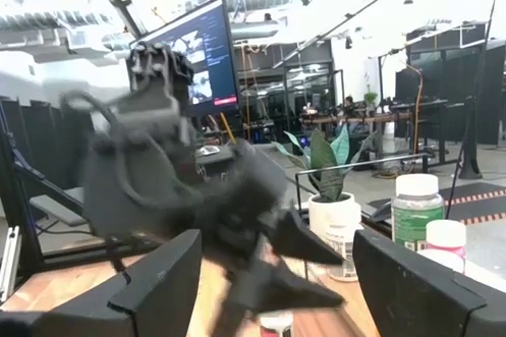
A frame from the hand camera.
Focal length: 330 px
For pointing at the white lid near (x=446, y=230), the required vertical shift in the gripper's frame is down.
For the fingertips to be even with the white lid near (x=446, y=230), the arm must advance 21.4 centimetres.
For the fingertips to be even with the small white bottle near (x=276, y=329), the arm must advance 15.3 centimetres.
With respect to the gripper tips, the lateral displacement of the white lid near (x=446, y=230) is 19.9 centimetres right.
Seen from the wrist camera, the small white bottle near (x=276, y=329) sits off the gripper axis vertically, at 18.8 centimetres down.
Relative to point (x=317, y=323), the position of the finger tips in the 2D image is higher.
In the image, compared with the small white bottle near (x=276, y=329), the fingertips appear higher.
